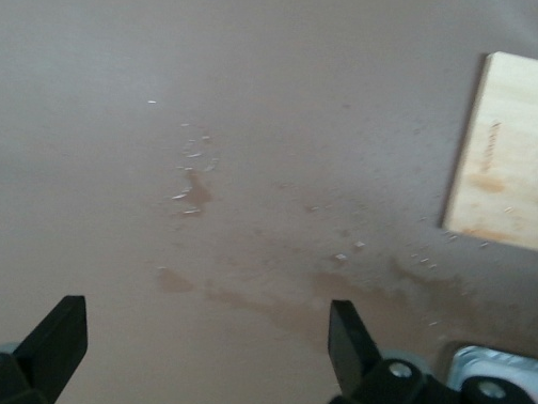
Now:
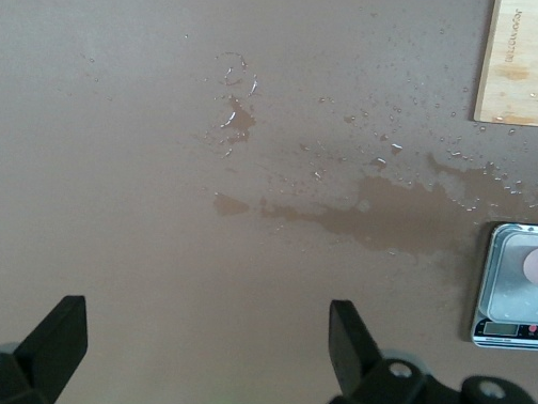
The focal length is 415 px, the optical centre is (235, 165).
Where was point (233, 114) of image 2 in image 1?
[189, 188]
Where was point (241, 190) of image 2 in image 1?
[187, 268]
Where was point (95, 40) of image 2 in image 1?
[59, 93]
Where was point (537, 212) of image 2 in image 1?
[506, 337]
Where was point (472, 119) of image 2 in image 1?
[441, 226]
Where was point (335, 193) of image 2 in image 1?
[287, 286]
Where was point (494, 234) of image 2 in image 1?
[456, 356]
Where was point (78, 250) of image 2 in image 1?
[7, 306]
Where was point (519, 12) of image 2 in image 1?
[497, 123]
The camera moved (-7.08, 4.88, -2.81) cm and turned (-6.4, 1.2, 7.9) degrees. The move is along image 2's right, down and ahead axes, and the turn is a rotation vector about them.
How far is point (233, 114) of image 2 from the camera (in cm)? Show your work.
Same point in image 1: (189, 188)
Lens distortion: small
Corrected for the turn = (189, 188) rotated by (6.4, -1.2, -7.9) degrees = (181, 148)
Parallax in x = 181 - 233 = -52 px
Pixels from centre = 181 - 235 = -54 px
Depth = (focal length * move right - pixels from centre * move ahead) / parallax = (415 * (-7.08) - (-54) * (-2.81)) / (-52) = (-2938.2 - 151.74) / (-52) = -3089.94 / (-52) = 59.4 cm
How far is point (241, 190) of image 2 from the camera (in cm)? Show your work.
Same point in image 1: (187, 268)
Lens distortion: small
Corrected for the turn = (187, 268) rotated by (6.4, -1.2, -7.9) degrees = (191, 226)
Parallax in x = 191 - 241 = -50 px
Pixels from centre = 191 - 235 = -44 px
Depth = (focal length * move right - pixels from centre * move ahead) / parallax = (415 * (-7.08) - (-44) * (-2.81)) / (-50) = (-2938.2 - 123.64) / (-50) = -3061.84 / (-50) = 61.2 cm
